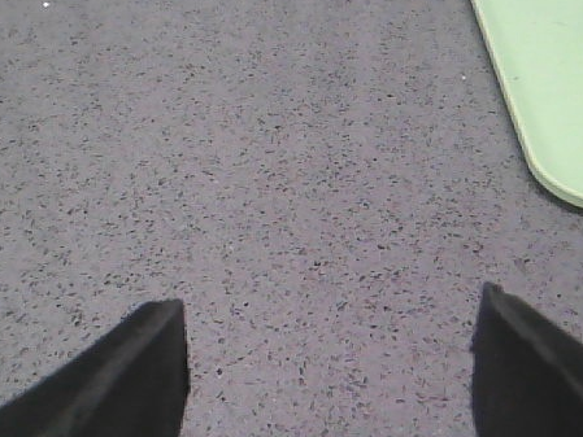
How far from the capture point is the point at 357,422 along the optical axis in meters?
0.24

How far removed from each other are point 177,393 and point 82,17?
38.6 centimetres

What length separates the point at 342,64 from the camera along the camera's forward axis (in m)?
0.40

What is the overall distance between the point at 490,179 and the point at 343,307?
11.3cm

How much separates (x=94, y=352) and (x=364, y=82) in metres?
0.32

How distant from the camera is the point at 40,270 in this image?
293 mm

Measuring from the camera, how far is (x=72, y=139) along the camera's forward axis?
13.90 inches

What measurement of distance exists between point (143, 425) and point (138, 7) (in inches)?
15.82

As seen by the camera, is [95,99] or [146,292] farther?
[95,99]

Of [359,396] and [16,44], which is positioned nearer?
[359,396]

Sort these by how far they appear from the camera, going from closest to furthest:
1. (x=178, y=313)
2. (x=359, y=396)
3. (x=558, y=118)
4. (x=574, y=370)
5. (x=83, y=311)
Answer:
(x=574, y=370), (x=178, y=313), (x=359, y=396), (x=83, y=311), (x=558, y=118)

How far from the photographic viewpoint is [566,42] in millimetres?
411

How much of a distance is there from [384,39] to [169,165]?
17.6 centimetres

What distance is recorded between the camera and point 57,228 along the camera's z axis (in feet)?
1.01

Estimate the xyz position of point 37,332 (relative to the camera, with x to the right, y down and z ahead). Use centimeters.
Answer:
(-10.4, 4.7, 27.3)

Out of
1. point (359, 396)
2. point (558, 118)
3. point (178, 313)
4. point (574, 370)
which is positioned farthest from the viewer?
point (558, 118)

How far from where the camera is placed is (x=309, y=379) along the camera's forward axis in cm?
25.4

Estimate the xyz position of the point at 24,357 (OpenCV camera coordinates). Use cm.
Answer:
(-10.6, 5.5, 26.5)

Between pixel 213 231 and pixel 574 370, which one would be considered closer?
pixel 574 370

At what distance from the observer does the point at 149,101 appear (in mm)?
375

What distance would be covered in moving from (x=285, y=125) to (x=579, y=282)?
0.571ft

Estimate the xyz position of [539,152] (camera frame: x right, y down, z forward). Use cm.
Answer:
(13.5, -3.6, 33.8)

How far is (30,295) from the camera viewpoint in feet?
0.94
